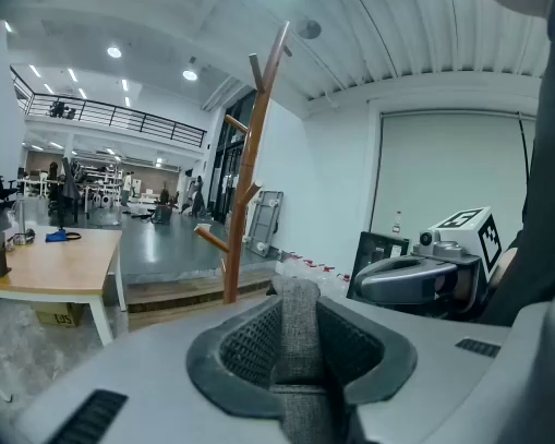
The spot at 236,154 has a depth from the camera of 4.64m.
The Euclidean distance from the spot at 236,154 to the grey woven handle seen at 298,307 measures 5.14m.
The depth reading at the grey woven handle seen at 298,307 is 0.10m.
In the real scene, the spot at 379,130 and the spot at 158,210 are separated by 4.66m, point to point.
